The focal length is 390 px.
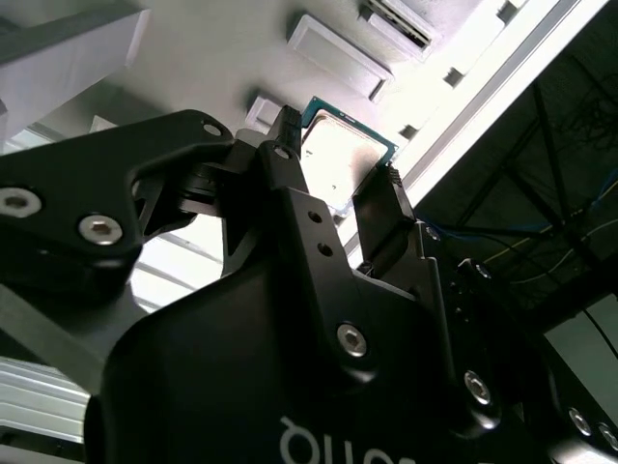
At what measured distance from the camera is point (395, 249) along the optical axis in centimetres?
13.1

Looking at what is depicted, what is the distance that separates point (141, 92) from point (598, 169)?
55.88 inches

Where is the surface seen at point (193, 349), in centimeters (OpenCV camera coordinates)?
(-1.8, 1.9, 6.0)

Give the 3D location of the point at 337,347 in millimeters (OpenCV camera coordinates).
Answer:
(5, 20, 64)

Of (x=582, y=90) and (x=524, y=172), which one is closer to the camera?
(x=582, y=90)

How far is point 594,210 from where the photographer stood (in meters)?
1.292

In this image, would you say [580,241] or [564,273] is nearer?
[580,241]

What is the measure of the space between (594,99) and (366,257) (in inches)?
50.53

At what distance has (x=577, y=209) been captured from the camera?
4.265 ft

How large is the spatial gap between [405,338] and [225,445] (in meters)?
0.047

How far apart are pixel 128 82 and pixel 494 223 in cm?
129.7

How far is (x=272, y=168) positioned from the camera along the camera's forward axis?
10.3 centimetres

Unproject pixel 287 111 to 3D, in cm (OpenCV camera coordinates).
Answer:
(-0.7, -4.5, 14.5)

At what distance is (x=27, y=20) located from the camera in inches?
7.69

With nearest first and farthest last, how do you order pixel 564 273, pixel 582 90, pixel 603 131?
pixel 582 90, pixel 603 131, pixel 564 273

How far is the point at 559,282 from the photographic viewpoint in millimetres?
1471

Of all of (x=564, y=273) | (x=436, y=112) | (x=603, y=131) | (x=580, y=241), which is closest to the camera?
(x=436, y=112)

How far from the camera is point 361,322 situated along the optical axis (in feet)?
0.238

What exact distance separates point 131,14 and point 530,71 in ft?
0.713

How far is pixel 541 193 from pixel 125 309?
4.603 ft

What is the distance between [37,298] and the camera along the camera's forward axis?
0.062m

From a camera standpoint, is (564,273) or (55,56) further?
(564,273)

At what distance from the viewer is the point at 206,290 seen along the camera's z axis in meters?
0.072
